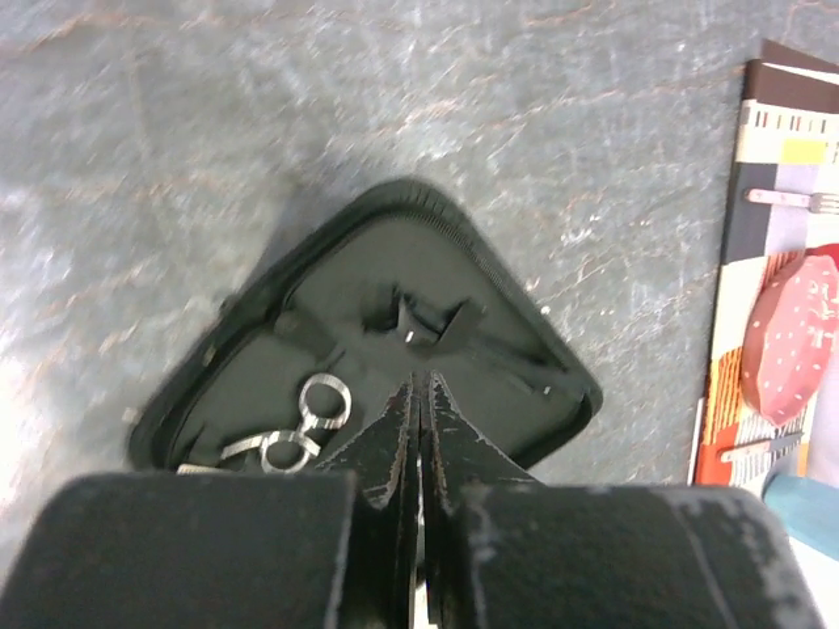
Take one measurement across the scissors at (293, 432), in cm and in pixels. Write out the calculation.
Physical size: about 5.7 cm
Edges: (260, 460), (348, 387)
Size in the image = sqrt((348 - 260)^2 + (460 - 387)^2) = 114 px
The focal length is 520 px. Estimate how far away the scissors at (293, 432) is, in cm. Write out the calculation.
Depth = focal length * physical size / size in the image = 520 * 5.7 / 114 = 26.0 cm
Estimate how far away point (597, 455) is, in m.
0.430
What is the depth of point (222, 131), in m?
0.219
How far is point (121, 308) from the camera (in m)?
0.212
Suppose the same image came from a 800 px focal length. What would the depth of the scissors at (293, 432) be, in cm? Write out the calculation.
Depth = focal length * physical size / size in the image = 800 * 5.7 / 114 = 40.0 cm
